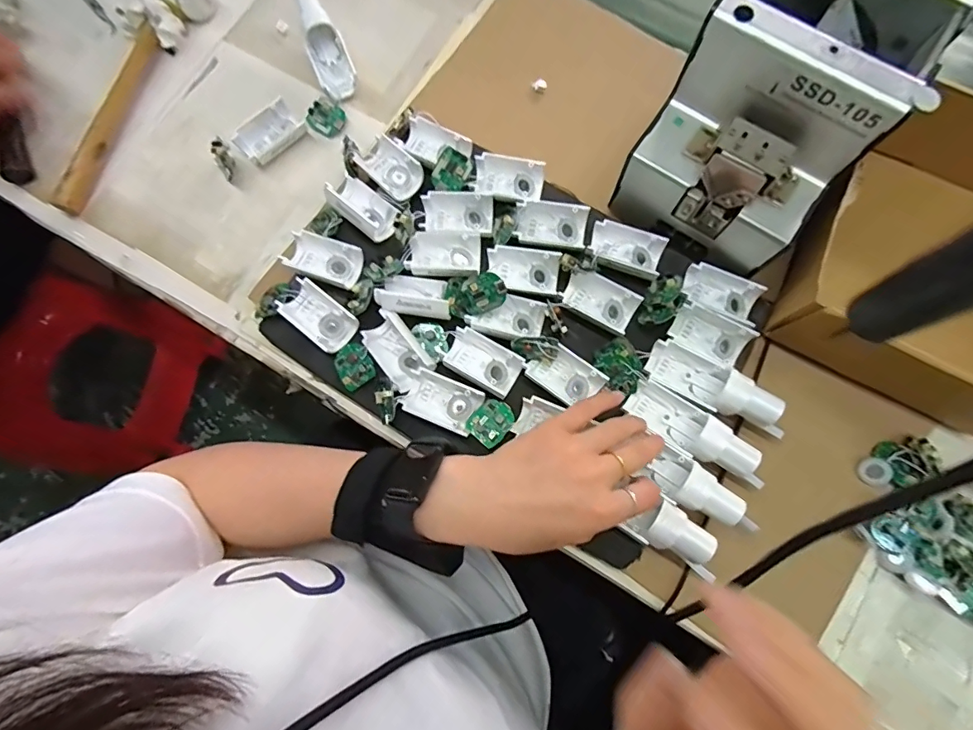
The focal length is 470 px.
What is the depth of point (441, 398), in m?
0.34
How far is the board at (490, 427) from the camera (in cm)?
35.7
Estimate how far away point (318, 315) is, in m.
0.36
